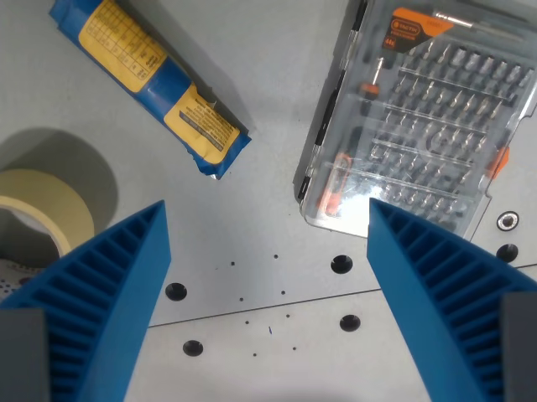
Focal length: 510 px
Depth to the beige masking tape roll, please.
35.2 centimetres
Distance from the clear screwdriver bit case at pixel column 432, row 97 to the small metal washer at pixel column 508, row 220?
13.0 centimetres
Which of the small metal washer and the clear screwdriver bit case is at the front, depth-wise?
the clear screwdriver bit case
